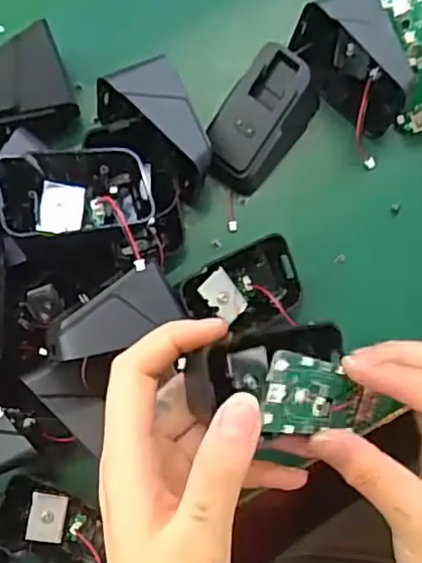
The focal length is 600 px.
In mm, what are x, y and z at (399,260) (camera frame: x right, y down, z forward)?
(108, -8, 362)

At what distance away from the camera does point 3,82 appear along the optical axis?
33.5 centimetres

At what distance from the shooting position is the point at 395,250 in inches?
14.19

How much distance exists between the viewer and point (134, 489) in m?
0.221

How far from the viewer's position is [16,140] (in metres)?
0.333

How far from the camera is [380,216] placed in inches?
14.20

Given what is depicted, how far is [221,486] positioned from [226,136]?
20.1 centimetres

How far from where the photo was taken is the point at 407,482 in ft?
0.796

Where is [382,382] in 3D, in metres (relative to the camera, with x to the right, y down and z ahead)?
(0.070, 0.043, 0.246)

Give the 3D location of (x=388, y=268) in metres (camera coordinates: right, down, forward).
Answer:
(0.101, -0.003, 0.360)

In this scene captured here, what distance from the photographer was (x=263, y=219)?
14.30 inches

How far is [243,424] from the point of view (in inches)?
8.48

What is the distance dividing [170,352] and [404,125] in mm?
205

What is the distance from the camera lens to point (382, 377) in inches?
9.69
